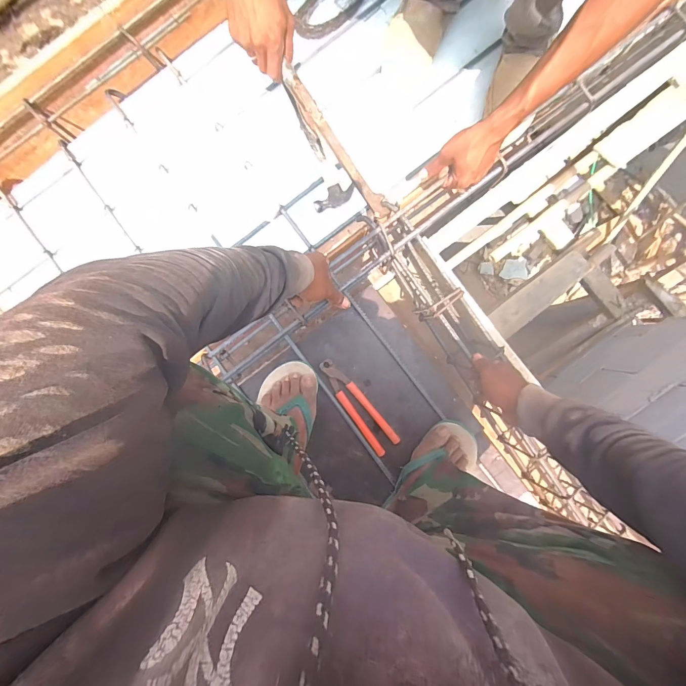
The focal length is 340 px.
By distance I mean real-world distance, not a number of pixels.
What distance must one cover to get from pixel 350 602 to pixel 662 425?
133.0 cm

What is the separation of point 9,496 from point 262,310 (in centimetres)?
27.3

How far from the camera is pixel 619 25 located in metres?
0.40

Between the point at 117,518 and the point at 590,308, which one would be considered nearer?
the point at 117,518

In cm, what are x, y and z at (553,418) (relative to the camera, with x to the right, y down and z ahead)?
(26.3, 9.4, 43.0)

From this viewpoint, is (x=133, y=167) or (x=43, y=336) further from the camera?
(x=133, y=167)

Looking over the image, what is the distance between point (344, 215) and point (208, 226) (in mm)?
284

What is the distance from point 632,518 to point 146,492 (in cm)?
42.2

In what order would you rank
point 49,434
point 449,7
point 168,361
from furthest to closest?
1. point 449,7
2. point 168,361
3. point 49,434

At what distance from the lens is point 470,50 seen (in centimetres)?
71.6

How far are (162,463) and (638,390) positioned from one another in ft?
5.31

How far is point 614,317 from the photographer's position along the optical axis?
1883 millimetres

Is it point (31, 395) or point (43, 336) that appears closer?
point (31, 395)

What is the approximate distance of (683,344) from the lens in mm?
1336

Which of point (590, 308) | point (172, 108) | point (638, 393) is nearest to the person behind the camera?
point (172, 108)

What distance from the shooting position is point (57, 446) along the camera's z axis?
6.20 inches

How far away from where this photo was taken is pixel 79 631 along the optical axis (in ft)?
0.42

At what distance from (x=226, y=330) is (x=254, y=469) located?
0.13 m

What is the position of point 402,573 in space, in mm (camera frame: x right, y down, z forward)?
(38, 147, 220)

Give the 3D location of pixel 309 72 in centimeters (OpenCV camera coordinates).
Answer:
(-7.0, -56.1, 71.4)

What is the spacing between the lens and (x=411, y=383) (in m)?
0.71

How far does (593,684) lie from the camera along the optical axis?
0.21m

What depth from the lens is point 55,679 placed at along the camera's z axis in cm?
11.4
